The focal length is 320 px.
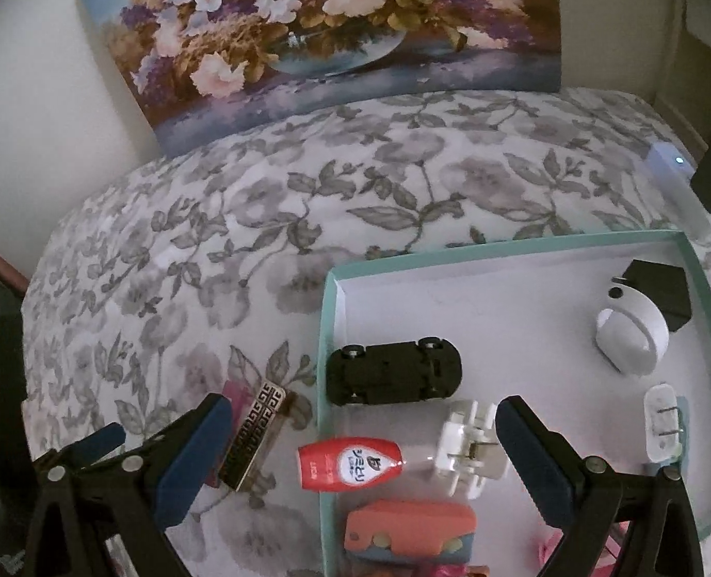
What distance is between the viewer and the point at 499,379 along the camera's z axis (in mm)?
172

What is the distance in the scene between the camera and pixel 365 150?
30.2cm

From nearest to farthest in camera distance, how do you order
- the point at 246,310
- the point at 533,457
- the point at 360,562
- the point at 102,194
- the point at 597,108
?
the point at 533,457
the point at 360,562
the point at 246,310
the point at 597,108
the point at 102,194

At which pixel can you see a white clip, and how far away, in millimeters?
(469, 447), 124 millimeters

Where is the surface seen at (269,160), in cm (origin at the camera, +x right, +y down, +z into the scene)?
(-9.9, -14.9, 33.7)

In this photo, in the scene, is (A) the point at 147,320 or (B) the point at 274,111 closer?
(A) the point at 147,320

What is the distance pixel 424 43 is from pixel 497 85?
0.10m

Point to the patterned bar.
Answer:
(258, 435)

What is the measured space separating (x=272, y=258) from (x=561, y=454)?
0.24 meters

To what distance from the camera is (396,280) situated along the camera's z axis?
215mm

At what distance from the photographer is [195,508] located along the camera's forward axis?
0.575 ft

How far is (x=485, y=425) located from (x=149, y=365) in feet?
0.92

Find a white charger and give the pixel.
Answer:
[675, 177]

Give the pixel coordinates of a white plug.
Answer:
(662,424)

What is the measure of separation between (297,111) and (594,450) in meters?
0.47

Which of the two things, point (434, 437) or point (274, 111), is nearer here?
point (434, 437)

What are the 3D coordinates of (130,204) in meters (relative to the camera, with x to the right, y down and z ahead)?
(-0.364, -0.140, 0.407)

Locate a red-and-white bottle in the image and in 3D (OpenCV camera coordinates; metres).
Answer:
[350, 463], at (-0.003, 0.083, 0.135)

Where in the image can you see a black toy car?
[391, 372]

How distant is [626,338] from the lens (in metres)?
0.15

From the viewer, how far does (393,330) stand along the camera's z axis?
204 mm

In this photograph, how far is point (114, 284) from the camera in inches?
12.63

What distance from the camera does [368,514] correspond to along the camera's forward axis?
0.447 feet
